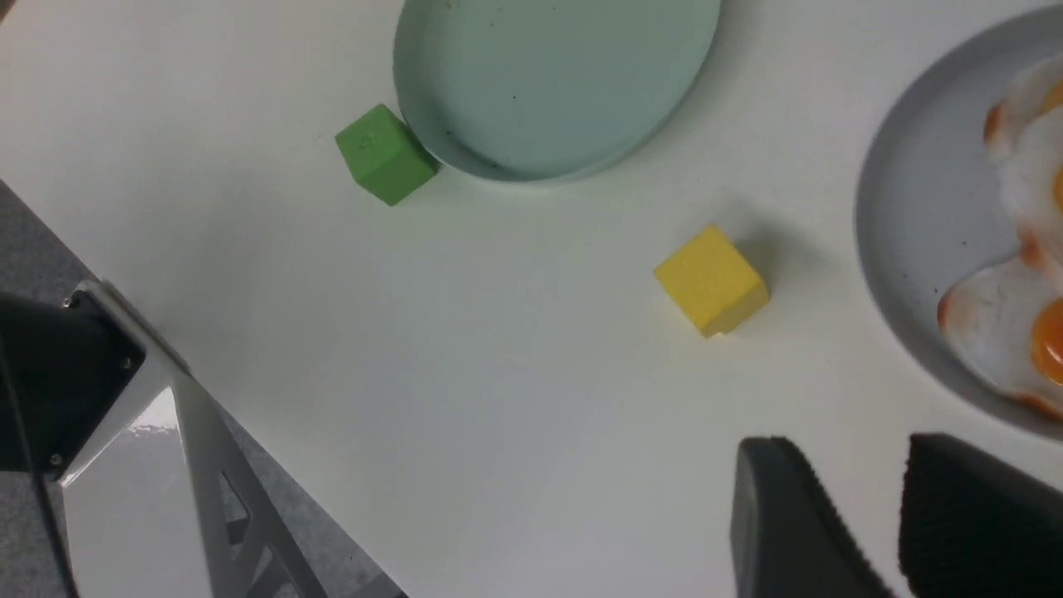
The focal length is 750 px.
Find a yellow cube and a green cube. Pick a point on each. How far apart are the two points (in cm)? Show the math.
Yellow cube: pixel (710, 281), depth: about 32.4 cm
Green cube: pixel (389, 160), depth: about 40.3 cm
Offset in the image plane: about 16.9 cm
Depth offset = 40.3 - 32.4 = 7.9 cm
Total distance = sqrt(offset in the image plane^2 + depth offset^2) = sqrt(16.9^2 + 7.9^2) = 18.7 cm
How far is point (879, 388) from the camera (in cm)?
32.2
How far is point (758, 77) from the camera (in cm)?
37.6
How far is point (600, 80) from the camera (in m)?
0.404
